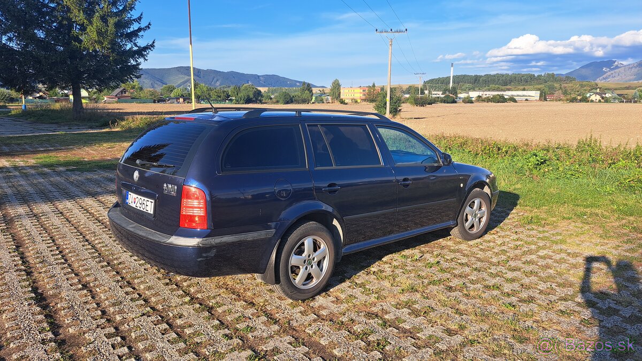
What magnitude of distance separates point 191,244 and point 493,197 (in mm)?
4449

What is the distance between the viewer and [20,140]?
715 inches

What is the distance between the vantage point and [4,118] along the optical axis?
36.9 meters

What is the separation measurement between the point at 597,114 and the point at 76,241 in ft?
220

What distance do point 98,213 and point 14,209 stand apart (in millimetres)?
1419

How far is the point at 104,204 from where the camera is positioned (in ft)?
23.0

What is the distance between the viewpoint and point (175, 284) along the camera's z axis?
13.2ft

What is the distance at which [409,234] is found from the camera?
476 cm

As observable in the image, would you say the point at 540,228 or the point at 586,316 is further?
the point at 540,228

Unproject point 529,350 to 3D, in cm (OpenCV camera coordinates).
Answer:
(152, 124, 299)

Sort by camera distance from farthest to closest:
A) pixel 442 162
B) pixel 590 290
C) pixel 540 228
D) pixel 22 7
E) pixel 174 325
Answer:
1. pixel 22 7
2. pixel 540 228
3. pixel 442 162
4. pixel 590 290
5. pixel 174 325

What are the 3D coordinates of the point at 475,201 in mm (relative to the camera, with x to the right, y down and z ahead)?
(2119, 290, 5637)

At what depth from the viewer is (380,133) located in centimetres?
465

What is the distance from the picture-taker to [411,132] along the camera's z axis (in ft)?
16.6

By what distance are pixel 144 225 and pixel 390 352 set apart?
2.31 meters

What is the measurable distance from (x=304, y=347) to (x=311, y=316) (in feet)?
1.58

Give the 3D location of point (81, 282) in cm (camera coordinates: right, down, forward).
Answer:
(-234, 99, 400)

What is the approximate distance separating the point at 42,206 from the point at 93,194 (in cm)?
106

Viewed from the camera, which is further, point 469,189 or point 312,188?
point 469,189

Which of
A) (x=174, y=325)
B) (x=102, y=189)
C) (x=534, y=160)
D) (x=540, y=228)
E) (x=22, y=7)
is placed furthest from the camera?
(x=22, y=7)

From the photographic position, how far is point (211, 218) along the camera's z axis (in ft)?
10.4

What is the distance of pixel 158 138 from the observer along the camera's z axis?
12.6 feet

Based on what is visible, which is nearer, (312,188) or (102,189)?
(312,188)
